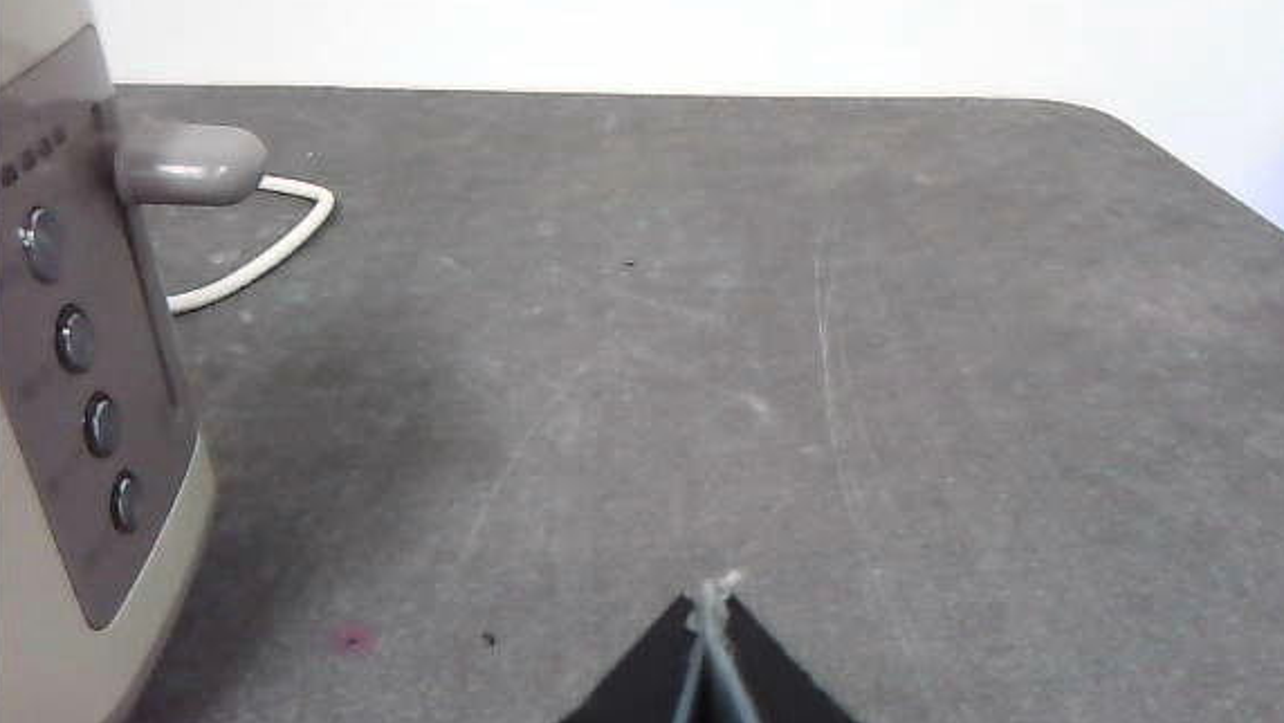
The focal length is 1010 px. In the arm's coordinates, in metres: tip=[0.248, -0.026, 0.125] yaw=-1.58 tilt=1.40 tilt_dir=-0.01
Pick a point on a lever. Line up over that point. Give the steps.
Lever: at (191, 162)
Going straight down, the gripper lands: below the image
Gap right in the image ≈ -0.118 m
Gap up in the image ≈ 0.119 m
Image right, in the arm's axes = (cos(yaw), sin(yaw)) = (cos(-1.58), sin(-1.58)) = (-0.009, -1.000)
Image up, in the arm's axes = (-sin(yaw), cos(yaw)) = (1.000, -0.009)
Move = gap right × image right + gap up × image up = -0.118 × (-0.009, -1.000) + 0.119 × (1.000, -0.009) = (0.120, 0.117) m
New position = tip + move = (0.248, -0.026) + (0.120, 0.117) = (0.368, 0.091) m
Length of the move = √(0.120² + 0.117²) = 0.168 m
Lined up before moving (within 0.02 m)? 0.168 ≥ 0.02, so no
